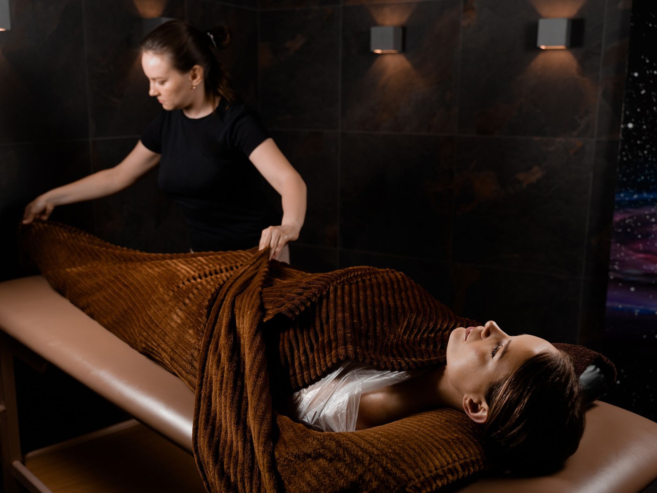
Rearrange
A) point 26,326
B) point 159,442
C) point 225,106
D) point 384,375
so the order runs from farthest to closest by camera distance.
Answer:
point 159,442
point 225,106
point 26,326
point 384,375

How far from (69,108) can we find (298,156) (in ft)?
4.64

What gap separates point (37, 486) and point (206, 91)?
140cm

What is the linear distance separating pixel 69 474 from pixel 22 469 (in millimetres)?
226

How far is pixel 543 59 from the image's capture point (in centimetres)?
299

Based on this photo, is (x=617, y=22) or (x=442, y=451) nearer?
(x=442, y=451)

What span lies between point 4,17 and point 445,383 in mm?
1697

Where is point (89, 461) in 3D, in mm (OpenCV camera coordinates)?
(-909, 816, 2610)

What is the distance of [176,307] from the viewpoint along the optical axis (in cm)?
173

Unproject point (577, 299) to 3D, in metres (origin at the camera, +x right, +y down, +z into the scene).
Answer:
(1.10, 0.23, 3.07)

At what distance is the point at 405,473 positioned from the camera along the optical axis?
113cm

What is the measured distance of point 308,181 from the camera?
371 centimetres

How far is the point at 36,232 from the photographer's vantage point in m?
2.35

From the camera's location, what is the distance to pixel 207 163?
230 cm

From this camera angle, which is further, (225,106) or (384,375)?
(225,106)

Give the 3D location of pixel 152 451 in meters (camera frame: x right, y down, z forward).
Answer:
(-0.69, 0.80, 2.69)

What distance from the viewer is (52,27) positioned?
2448 millimetres

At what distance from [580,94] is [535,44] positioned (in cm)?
29

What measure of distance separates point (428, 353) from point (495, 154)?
1.84m

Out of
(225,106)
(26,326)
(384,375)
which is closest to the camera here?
(384,375)

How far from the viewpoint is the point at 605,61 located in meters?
2.86

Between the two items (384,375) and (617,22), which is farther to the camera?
(617,22)

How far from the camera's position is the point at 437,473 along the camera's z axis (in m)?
1.17
